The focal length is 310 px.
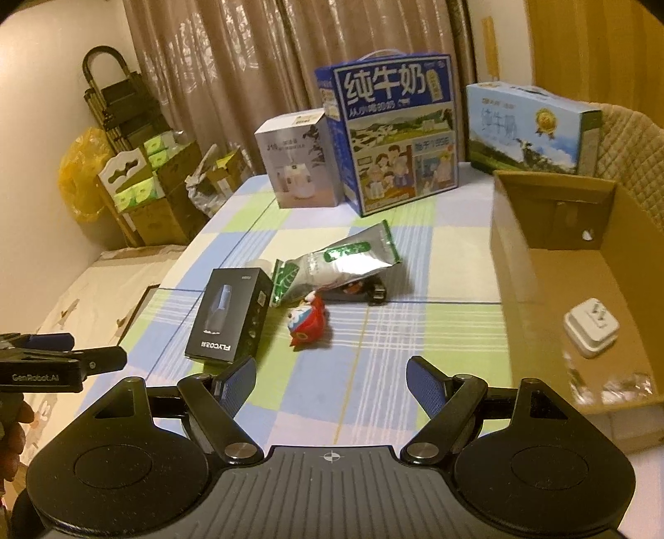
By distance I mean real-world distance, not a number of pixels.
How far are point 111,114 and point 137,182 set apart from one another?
611 millimetres

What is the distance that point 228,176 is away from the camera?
1.133 meters

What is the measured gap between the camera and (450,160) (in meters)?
0.532

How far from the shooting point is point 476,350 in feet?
1.049

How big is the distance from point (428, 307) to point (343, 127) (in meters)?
0.302

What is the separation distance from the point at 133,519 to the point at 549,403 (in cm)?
9.9

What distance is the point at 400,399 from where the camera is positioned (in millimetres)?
300

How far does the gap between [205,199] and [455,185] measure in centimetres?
101.0

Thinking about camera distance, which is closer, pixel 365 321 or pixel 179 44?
pixel 365 321

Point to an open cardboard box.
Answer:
[552, 265]

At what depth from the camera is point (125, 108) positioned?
1345mm

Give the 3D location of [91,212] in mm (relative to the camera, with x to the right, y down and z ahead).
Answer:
(-1227, -383, 1215)

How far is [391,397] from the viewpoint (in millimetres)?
303

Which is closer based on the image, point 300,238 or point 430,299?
point 430,299

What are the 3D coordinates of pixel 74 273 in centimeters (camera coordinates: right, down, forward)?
(-141.0, -8.0, 128.2)

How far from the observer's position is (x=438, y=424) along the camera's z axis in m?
0.064

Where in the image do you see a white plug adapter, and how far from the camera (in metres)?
(591, 328), 0.254 metres

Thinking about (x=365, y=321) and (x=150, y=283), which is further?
(x=150, y=283)

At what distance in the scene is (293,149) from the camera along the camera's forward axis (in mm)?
538
